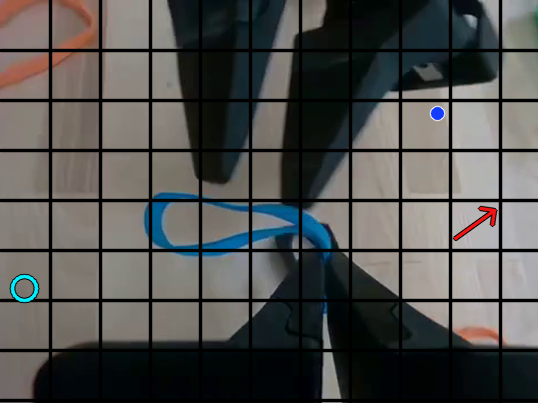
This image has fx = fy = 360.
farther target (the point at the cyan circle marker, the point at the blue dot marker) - the point at the blue dot marker
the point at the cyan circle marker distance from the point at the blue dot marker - 279 millimetres
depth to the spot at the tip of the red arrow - 262 millimetres
